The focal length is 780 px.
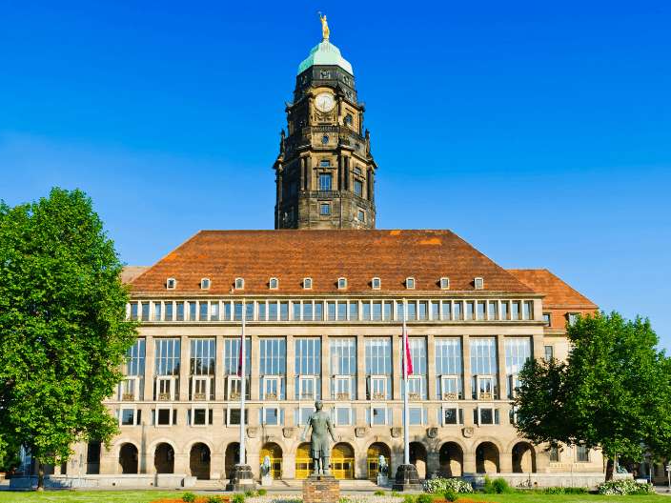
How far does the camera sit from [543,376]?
63125 millimetres

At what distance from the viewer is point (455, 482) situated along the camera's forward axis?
51.7m

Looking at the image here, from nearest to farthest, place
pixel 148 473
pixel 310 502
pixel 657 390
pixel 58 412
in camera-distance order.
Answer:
pixel 310 502 → pixel 58 412 → pixel 657 390 → pixel 148 473

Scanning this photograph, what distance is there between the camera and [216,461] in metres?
78.1

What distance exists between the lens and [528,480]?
58358mm

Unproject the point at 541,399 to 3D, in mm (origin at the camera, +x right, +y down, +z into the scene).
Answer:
(16047, 11532, 60766)

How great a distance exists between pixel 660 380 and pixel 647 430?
12.3 ft

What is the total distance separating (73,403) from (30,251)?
10.3 m

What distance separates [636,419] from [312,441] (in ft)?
95.6

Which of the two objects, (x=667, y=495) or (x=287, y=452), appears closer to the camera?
(x=667, y=495)

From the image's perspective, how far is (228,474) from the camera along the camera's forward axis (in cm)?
7886

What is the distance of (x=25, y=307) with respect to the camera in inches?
1917

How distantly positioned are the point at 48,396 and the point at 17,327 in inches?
185

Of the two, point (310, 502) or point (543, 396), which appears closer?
point (310, 502)

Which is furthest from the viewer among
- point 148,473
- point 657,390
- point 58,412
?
point 148,473

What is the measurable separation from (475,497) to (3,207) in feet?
118

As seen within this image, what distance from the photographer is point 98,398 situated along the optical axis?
52785 millimetres

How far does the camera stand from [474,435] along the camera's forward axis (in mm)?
78980

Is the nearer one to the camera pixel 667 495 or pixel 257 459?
pixel 667 495

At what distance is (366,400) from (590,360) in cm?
2713

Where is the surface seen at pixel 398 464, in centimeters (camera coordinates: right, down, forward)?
(634, 2134, 7795)

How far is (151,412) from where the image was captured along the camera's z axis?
79454 millimetres

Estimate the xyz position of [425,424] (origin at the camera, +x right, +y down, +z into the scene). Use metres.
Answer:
(9.20, 17.68, 79.57)
